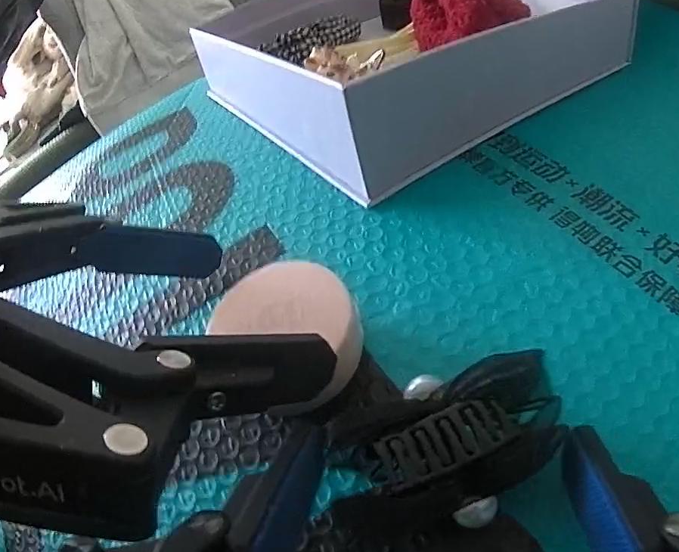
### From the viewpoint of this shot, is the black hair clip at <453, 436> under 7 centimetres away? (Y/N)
N

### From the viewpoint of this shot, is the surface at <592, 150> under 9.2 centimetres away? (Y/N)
N

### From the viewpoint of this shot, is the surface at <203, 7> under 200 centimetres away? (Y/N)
Y

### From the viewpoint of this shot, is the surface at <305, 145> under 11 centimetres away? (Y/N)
N

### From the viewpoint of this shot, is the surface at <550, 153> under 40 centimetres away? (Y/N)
Y

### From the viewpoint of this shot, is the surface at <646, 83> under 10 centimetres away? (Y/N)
N

